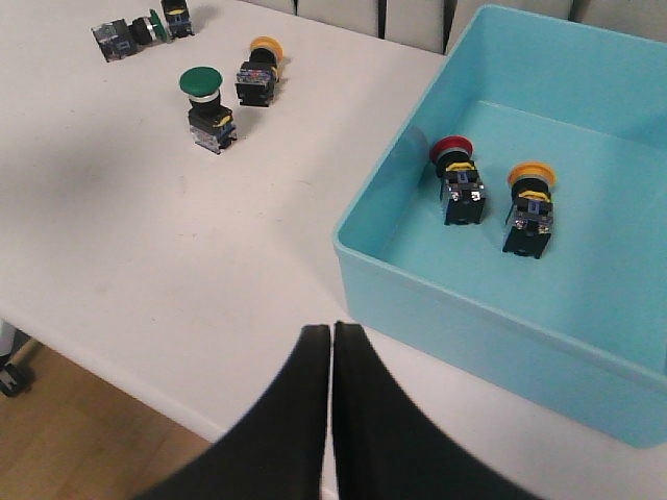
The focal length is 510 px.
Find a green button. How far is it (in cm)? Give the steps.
Pixel: (200, 80)
Opposite edges: (179, 81), (221, 81)
Size in pixels = 221 − 179 = 42 px
Physical size ≈ 3.8 cm
Distance = focal length × physical size / size in pixels = 510 × 3.8 / 42 = 46.1 cm
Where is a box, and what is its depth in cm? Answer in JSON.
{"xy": [587, 325], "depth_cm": 40.2}
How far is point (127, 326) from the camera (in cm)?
41.0
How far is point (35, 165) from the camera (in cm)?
51.8
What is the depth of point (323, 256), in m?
0.447
